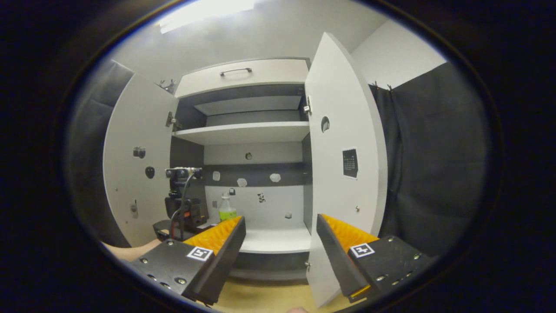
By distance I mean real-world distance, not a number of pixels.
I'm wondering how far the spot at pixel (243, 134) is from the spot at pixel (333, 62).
around 38.8 cm
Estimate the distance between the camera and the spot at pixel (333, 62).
around 17.0 cm
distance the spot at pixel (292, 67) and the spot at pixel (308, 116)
around 22.7 cm
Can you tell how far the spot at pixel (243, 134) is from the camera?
around 47.5 cm
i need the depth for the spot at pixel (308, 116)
around 41.6 cm
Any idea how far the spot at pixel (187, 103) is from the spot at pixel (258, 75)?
around 32.1 cm
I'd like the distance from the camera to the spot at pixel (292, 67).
around 39.4 cm
